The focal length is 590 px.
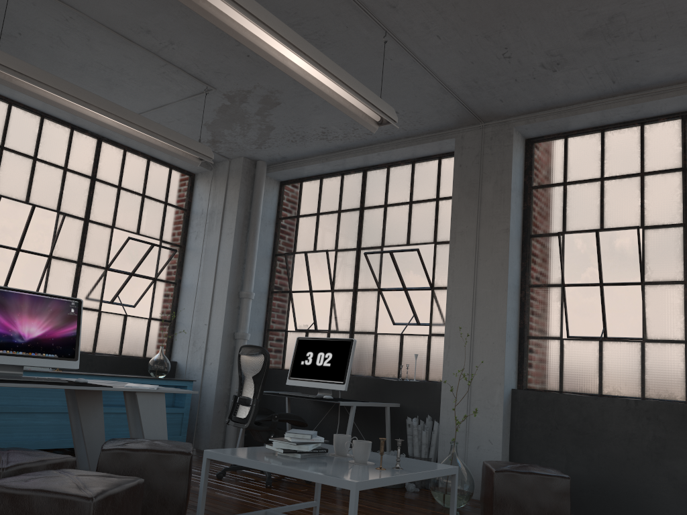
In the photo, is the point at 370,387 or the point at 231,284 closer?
the point at 370,387

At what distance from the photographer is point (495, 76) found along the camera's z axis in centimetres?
460

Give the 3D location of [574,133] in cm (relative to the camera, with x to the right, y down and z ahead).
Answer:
(202, -123, 519)

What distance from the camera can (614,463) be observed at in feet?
14.5

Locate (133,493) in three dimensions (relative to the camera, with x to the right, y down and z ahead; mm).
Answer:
(-844, 880, 2387)

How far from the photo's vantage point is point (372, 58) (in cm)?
449

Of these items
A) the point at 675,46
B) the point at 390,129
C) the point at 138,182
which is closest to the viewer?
the point at 675,46

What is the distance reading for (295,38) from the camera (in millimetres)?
3194

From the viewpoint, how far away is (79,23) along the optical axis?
4.35m

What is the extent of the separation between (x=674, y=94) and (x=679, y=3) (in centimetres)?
106

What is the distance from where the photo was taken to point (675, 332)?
4.48m

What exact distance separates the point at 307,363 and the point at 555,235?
2.52 metres

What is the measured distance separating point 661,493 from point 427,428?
182cm

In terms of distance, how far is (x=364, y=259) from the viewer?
20.8 ft

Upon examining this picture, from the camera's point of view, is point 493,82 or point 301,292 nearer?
point 493,82

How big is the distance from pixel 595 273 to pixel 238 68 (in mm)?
3350

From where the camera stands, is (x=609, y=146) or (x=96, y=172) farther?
(x=96, y=172)

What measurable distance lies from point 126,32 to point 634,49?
3.64 metres

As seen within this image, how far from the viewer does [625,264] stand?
472cm

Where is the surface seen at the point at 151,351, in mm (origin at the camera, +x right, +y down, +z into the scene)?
(-2167, 876, 6706)

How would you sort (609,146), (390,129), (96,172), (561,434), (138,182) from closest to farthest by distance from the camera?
(561,434)
(609,146)
(390,129)
(96,172)
(138,182)

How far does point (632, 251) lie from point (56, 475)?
424 centimetres

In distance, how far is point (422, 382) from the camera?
215 inches
